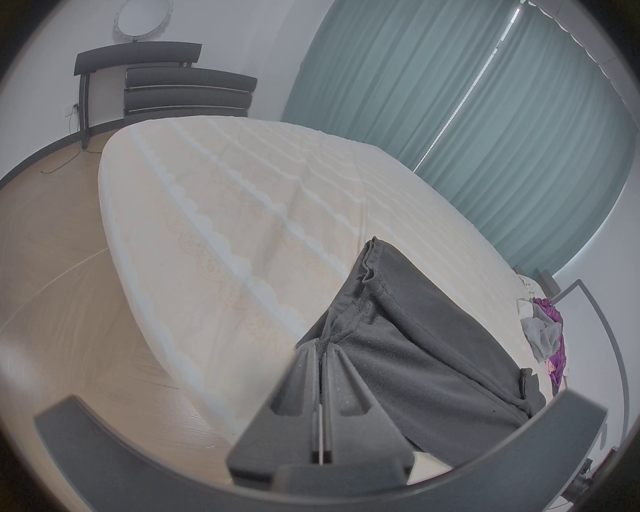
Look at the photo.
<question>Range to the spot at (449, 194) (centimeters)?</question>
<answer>~126.1 cm</answer>
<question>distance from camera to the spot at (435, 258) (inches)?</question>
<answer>~12.1 in</answer>
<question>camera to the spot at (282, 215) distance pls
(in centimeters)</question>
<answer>~19.2 cm</answer>
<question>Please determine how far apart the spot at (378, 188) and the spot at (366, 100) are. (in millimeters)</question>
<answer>~1582 mm</answer>
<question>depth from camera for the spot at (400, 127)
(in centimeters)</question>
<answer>~126.3 cm</answer>
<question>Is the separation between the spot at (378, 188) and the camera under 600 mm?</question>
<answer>Yep</answer>
